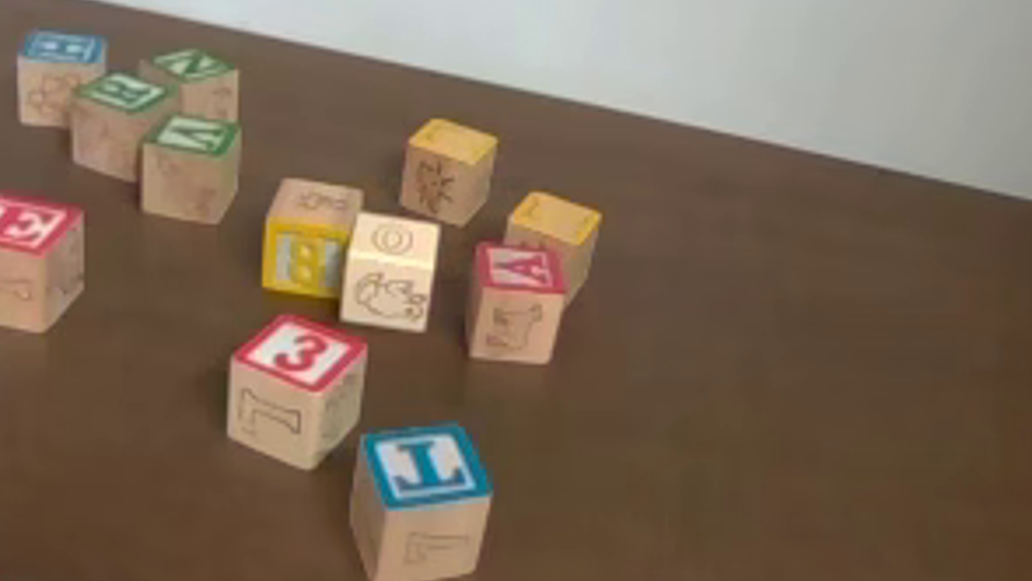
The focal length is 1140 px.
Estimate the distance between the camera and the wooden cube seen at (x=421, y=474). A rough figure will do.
12 inches.
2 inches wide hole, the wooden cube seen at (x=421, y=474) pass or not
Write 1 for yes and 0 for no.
1
